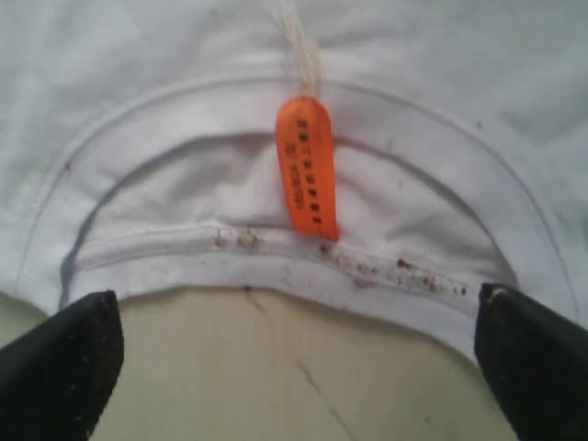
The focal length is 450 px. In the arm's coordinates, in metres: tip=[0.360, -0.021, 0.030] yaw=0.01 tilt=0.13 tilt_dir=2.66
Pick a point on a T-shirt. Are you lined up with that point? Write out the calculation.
T-shirt: pixel (141, 187)
Where the gripper would land: (310, 254)
Offset right in the picture ≈ -0.062 m
Offset up in the picture ≈ 0.021 m
Picture right, in the arm's axes = (cos(yaw), sin(yaw)) = (cos(0.01), sin(0.01)) = (1.000, 0.010)
Picture up, in the arm's axes = (-sin(yaw), cos(yaw)) = (-0.010, 1.000)
Move = offset right · picture right + offset up · picture up = -0.062 · (1.000, 0.010) + 0.021 · (-0.010, 1.000) = (-0.062, 0.020) m
Goal = tip + move = (0.360, -0.021) + (-0.062, 0.020) = (0.298, -0.001) m
Distance to move = √((-0.062)² + 0.020²) = 0.065 m
Lined up (within 0.02 m)? 0.065 ≥ 0.02, so no
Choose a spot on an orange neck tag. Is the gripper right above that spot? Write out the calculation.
Orange neck tag: pixel (303, 124)
Where the gripper would land: (310, 254)
Offset right in the picture ≈ -0.002 m
Offset up in the picture ≈ 0.047 m
Picture right, in the arm's axes = (cos(yaw), sin(yaw)) = (cos(0.01), sin(0.01)) = (1.000, 0.010)
Picture up, in the arm's axes = (-sin(yaw), cos(yaw)) = (-0.010, 1.000)
Move = offset right · picture right + offset up · picture up = -0.002 · (1.000, 0.010) + 0.047 · (-0.010, 1.000) = (-0.002, 0.047) m
Goal = tip + move = (0.360, -0.021) + (-0.002, 0.047) = (0.358, 0.026) m
Distance to move = √((-0.002)² + 0.047²) = 0.047 m
Lined up (within 0.02 m)? 0.047 ≥ 0.02, so no
